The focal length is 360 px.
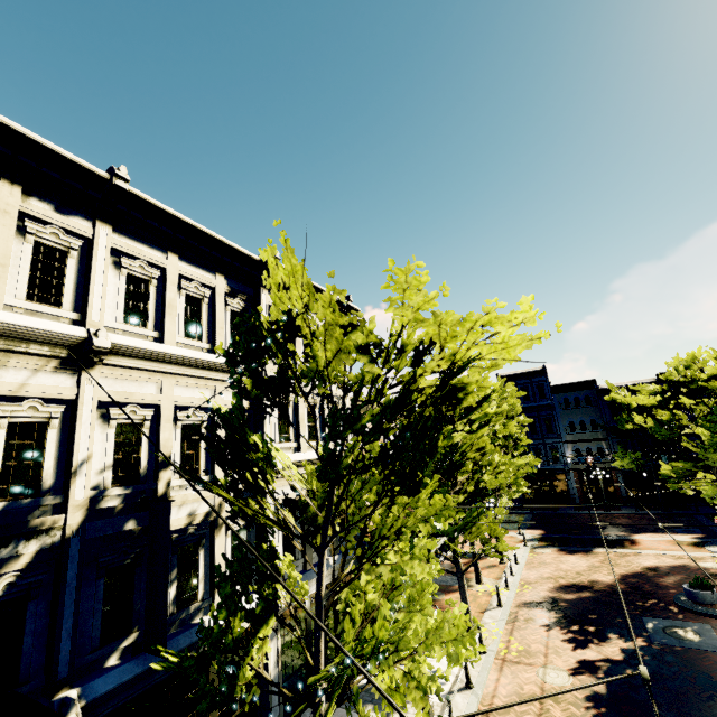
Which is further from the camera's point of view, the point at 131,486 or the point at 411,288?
the point at 131,486

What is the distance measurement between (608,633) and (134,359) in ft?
61.4

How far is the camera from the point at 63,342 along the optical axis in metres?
7.29

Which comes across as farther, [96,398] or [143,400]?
[143,400]

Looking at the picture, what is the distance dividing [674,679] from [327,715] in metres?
12.8

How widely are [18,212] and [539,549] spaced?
2963 centimetres

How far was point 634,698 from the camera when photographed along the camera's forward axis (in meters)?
10.2

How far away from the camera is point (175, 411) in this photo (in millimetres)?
9328

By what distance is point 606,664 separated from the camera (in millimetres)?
11773

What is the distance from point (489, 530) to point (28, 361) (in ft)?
52.9

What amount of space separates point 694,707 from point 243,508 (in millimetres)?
13482

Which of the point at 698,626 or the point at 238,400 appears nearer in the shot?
the point at 238,400

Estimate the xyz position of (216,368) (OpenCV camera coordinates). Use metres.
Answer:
(-4.13, 0.28, 10.45)

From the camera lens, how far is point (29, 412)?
22.3 feet

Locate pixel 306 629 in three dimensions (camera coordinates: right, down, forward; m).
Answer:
(-1.66, 8.63, 11.43)

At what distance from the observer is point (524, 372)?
4069cm

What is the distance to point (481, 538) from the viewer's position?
14984 millimetres

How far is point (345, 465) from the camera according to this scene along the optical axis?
251 inches

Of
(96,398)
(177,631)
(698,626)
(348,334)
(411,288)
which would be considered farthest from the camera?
(698,626)

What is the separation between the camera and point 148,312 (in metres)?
9.33

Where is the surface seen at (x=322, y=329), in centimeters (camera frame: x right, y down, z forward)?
(-70, -55, 691)

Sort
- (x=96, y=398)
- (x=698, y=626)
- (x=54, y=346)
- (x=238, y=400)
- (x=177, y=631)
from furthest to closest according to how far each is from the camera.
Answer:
(x=698, y=626) > (x=177, y=631) > (x=96, y=398) > (x=54, y=346) > (x=238, y=400)

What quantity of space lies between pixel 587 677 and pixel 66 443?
52.7ft
